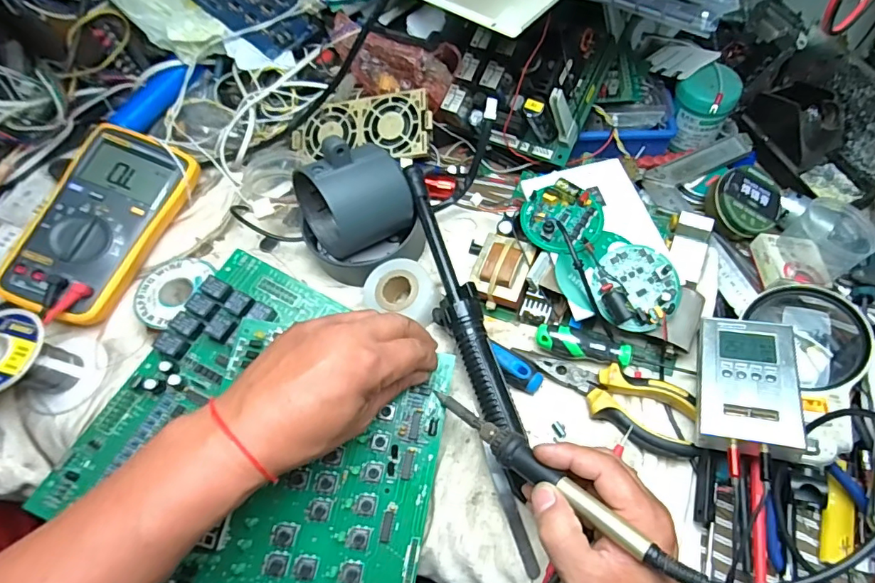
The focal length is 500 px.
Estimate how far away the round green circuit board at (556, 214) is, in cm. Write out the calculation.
Edges: (518, 218), (604, 218)
Real size ≈ 7.4 cm
Size in the image = 604 − 518 = 86 px
Distance = focal length × real size ÷ size in the image = 500 × 7.4 ÷ 86 = 43.0 cm
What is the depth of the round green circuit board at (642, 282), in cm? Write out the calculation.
Edges: (637, 244), (637, 332)
Real size ≈ 7.2 cm
Size in the image = 332 − 244 = 88 px
Distance = focal length × real size ÷ size in the image = 500 × 7.2 ÷ 88 = 40.9 cm
